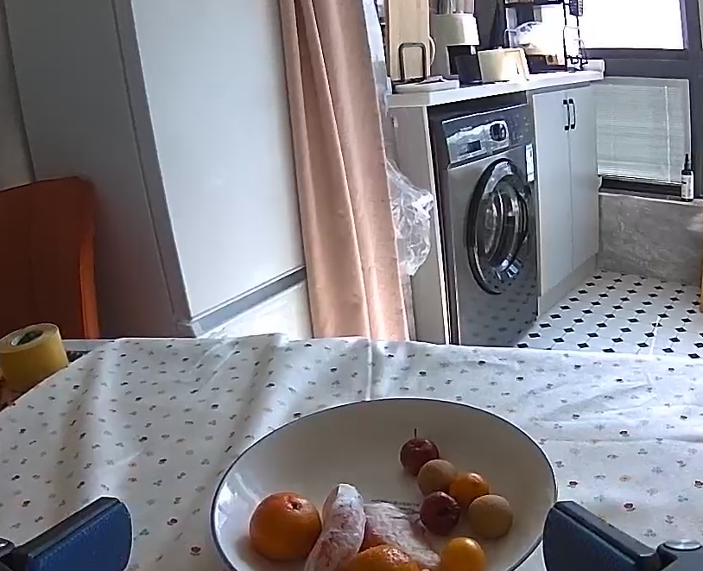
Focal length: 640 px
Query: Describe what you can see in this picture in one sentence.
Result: A white dish of assorted fruit sits on a patterned cloth in front of the gripper, with a pink curtain, a washing machine and a counter in the background.
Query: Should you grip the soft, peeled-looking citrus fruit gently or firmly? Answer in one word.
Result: Gently
Query: how far away is the spot at pixel (92, 124) from the camera in this shot
(in meters) Just the number.
Result: 1.22
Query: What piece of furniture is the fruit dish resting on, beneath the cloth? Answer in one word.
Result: Table
